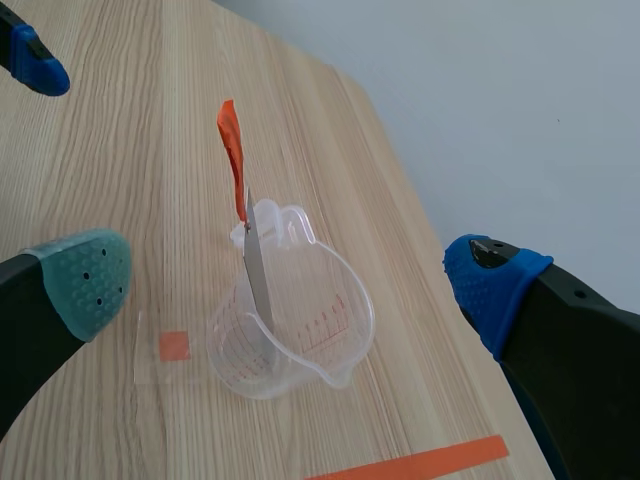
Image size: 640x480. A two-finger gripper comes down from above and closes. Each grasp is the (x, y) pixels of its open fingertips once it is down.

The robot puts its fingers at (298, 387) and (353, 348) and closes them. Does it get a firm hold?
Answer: No

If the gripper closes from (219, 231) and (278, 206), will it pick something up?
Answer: No

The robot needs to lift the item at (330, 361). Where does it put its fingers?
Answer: [[171, 134], [329, 221]]

